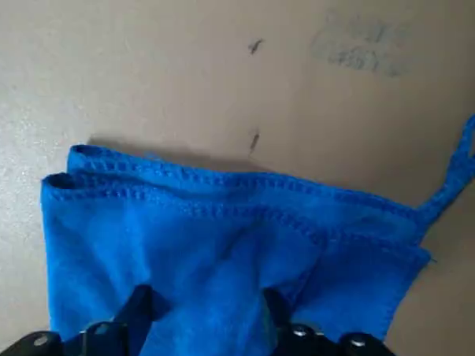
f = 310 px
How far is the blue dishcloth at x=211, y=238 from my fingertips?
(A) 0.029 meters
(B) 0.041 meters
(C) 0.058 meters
B
